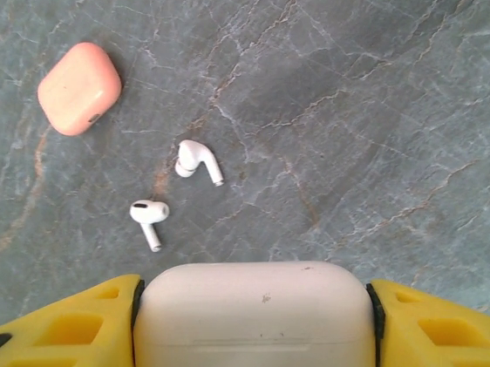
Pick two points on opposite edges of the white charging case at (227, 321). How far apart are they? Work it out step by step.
True size ≈ 5.2 cm
Endpoints: (136, 321), (372, 321)
Apparent size = 372 − 136 = 236 px
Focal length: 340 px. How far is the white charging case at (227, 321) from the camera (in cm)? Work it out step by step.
Distance from the camera = focal length × true size ÷ apparent size = 340 × 5.2 ÷ 236 = 7.5 cm
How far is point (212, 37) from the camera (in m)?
0.200
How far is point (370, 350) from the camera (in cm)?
7.4
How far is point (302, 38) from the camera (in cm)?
18.1
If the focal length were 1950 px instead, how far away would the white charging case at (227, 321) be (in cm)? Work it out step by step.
Distance from the camera = focal length × true size ÷ apparent size = 1950 × 5.2 ÷ 236 = 43.0 cm
